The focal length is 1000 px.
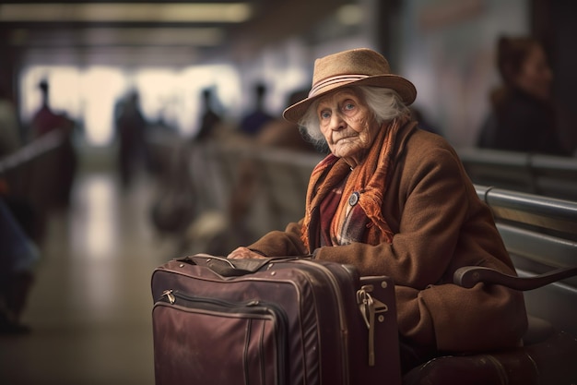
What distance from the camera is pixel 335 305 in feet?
6.88

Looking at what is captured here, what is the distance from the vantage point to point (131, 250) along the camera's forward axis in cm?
1017

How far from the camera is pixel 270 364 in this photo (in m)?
2.15

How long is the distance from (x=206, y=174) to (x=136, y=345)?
5620 millimetres

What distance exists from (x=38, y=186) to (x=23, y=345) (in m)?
6.66

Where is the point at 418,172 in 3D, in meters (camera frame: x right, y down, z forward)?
(0.30, -0.05, 2.33)

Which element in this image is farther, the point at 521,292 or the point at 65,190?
the point at 65,190

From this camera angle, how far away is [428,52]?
12305 mm

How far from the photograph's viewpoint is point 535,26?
879cm

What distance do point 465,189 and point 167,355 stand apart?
829 millimetres

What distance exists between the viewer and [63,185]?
1719cm

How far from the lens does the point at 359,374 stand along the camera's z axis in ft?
7.06

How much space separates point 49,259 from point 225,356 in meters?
7.53

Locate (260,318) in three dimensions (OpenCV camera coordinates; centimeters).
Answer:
(-6, 27, 216)

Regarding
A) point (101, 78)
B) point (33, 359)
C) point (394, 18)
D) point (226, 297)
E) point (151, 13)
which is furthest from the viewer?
point (101, 78)

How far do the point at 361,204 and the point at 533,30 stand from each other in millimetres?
6908

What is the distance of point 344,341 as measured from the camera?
6.90 feet

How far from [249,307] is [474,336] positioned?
21.7 inches

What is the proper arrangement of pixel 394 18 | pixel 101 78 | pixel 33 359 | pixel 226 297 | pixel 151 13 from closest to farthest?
1. pixel 226 297
2. pixel 33 359
3. pixel 394 18
4. pixel 151 13
5. pixel 101 78

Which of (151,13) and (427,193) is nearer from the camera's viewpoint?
(427,193)

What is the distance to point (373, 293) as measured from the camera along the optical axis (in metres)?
2.16

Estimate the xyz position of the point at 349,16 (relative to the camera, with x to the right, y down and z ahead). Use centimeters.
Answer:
(113, -323, 1844)

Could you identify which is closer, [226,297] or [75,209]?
[226,297]
